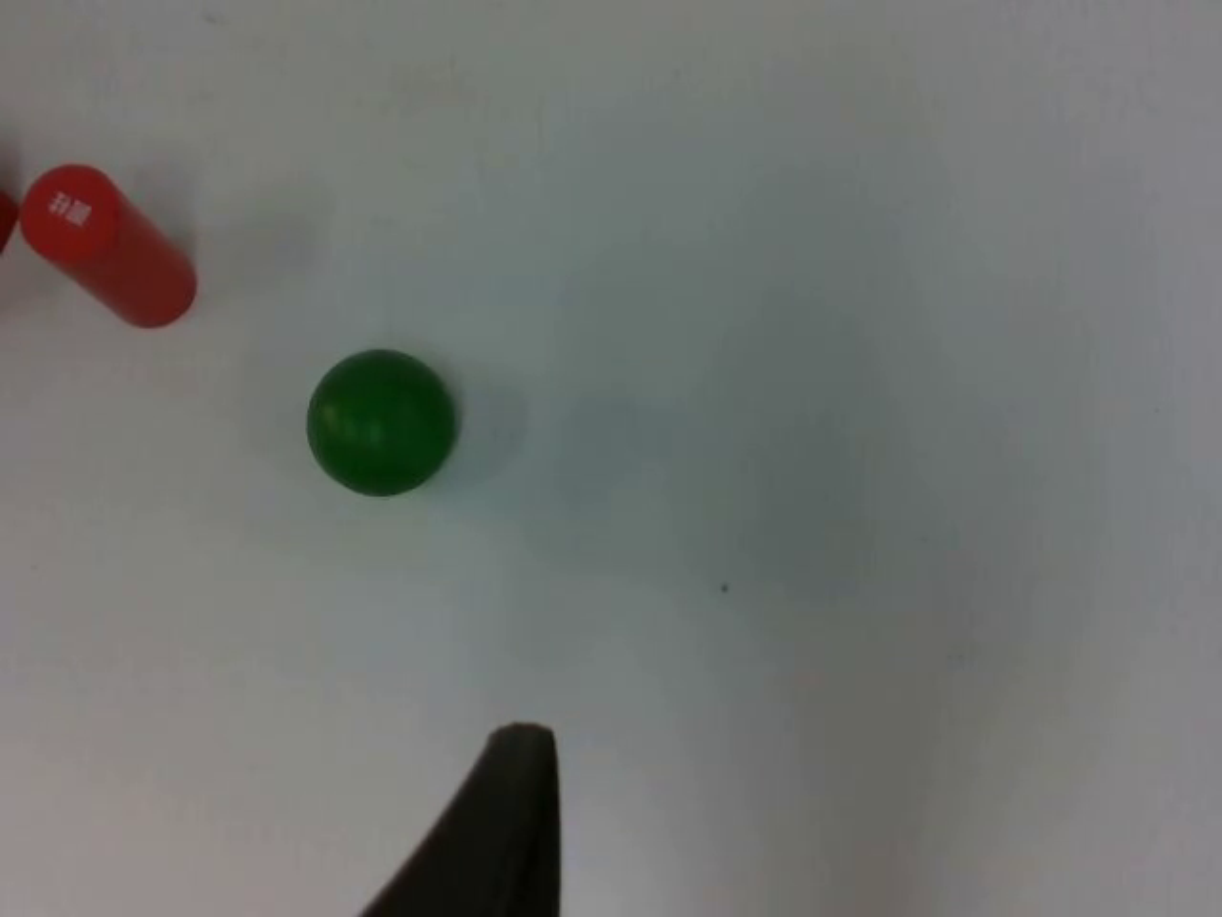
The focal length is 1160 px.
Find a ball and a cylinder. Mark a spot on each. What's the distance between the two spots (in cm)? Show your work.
Ball: at (382, 421), depth: about 33.9 cm
Cylinder: at (111, 247), depth: about 33.3 cm
Difference across the image: about 9.0 cm
Depth difference = 33.9 - 33.3 = 0.6 cm
Distance = sqrt(difference across the image^2 + depth difference^2) = sqrt(9.0^2 + 0.6^2) = 9.0 cm
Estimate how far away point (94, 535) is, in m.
0.370
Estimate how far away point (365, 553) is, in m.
0.367
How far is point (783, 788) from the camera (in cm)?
34.9
